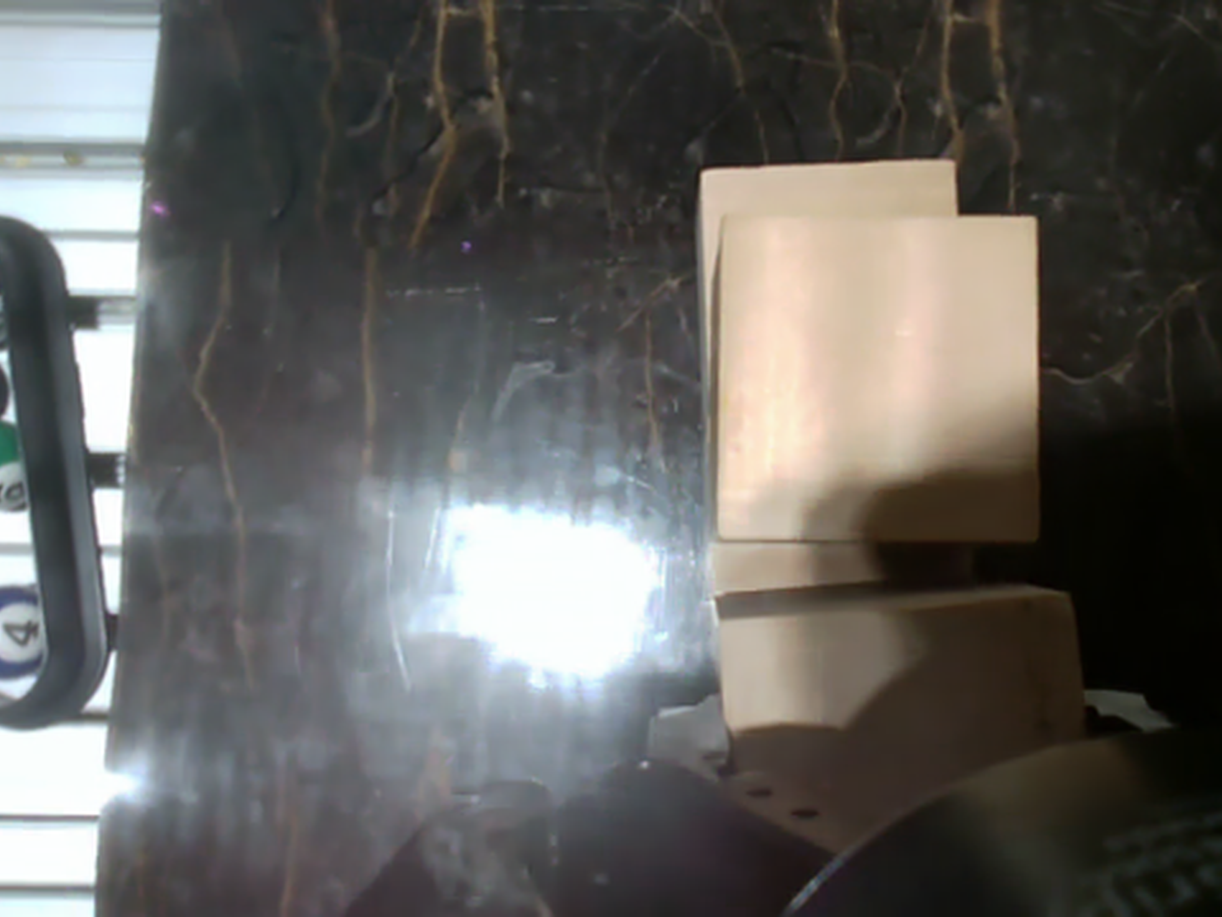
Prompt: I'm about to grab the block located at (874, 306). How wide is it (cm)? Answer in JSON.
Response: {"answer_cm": 5.9}

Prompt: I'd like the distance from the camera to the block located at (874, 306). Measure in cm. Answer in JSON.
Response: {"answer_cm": 21.3}

